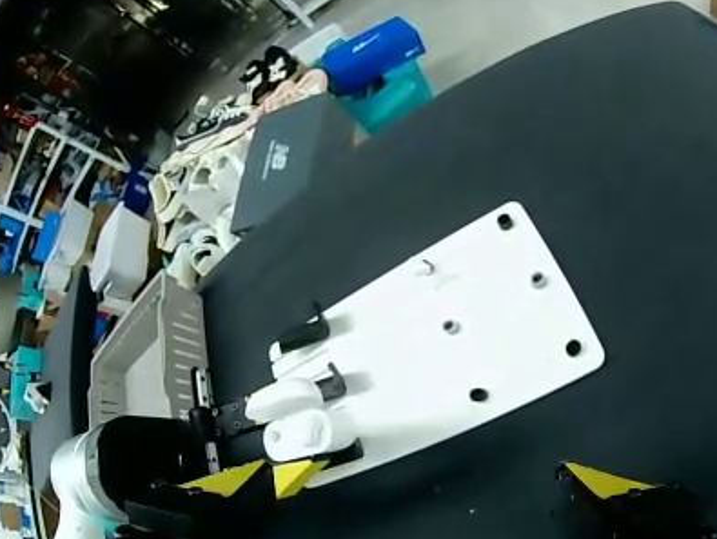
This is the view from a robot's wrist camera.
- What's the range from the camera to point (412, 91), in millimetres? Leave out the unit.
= 1136
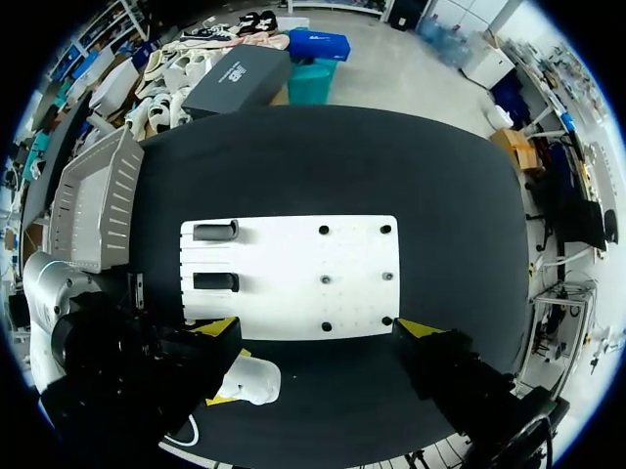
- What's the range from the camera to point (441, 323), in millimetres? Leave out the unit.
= 262
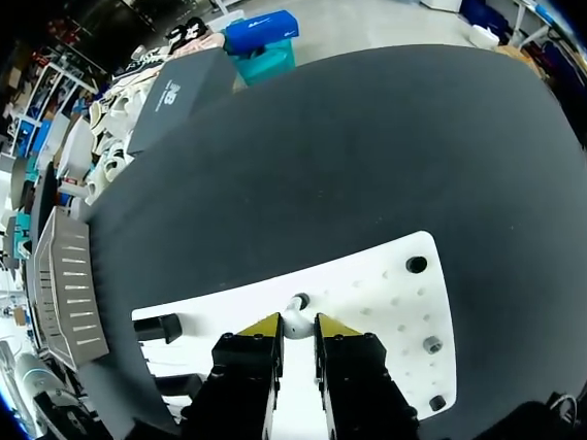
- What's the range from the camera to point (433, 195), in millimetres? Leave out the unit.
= 136
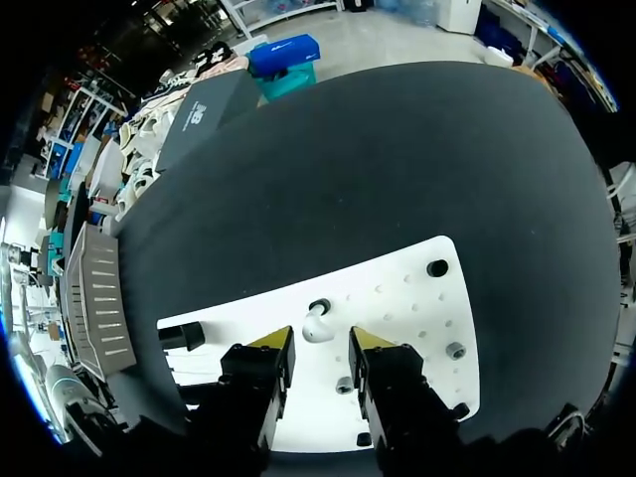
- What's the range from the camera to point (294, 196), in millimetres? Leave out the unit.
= 160
